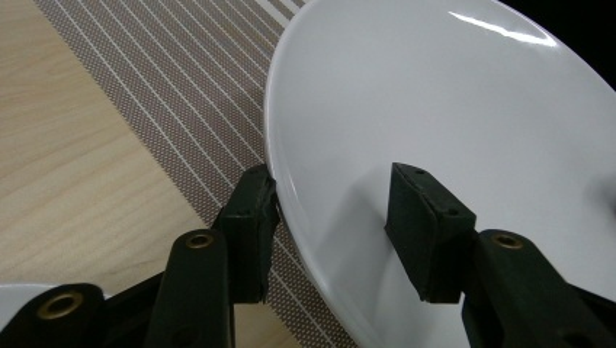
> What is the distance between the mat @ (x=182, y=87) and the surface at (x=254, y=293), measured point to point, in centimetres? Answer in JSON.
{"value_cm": 17.8}
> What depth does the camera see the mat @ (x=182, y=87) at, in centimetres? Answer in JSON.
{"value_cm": 21.3}
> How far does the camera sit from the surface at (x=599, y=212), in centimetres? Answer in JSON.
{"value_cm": 14.7}
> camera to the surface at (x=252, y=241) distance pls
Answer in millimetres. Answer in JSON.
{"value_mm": 72}
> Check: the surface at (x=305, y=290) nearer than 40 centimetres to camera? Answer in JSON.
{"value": true}
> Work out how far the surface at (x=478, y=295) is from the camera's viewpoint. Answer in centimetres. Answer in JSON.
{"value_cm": 6.6}
